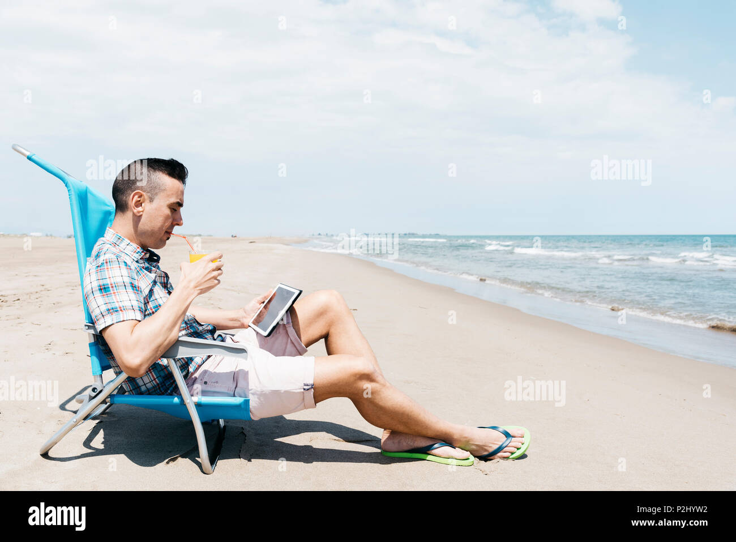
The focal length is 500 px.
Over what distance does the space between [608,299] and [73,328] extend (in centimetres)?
933

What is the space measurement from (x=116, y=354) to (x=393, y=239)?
65.2 metres

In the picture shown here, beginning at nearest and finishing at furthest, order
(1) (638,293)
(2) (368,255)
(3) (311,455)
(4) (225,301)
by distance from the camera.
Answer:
(3) (311,455), (4) (225,301), (1) (638,293), (2) (368,255)

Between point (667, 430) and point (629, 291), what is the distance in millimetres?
8778

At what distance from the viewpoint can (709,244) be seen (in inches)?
1759

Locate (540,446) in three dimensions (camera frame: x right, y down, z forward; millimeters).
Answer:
(1036, 1048, 2990)

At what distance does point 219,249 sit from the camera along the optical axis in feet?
83.1

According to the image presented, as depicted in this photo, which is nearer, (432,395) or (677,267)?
(432,395)

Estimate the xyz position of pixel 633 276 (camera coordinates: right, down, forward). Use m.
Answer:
(7.84, 0.17, 14.76)

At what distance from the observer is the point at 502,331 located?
253 inches

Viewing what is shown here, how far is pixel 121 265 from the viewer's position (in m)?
2.27

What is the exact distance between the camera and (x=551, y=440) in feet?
10.1

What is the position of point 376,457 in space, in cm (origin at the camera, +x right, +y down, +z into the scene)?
(5, 103, 277)

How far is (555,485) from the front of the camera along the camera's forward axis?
2.51m

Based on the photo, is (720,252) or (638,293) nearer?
(638,293)

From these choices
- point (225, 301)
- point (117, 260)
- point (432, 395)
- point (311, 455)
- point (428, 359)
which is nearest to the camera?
point (117, 260)

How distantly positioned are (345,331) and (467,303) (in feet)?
21.8

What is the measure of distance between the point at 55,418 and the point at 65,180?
1.41 m

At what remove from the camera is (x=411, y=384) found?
4.09 m

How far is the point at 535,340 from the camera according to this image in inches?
236

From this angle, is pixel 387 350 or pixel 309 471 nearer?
pixel 309 471

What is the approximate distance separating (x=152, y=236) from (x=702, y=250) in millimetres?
36018

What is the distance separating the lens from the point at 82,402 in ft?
8.37
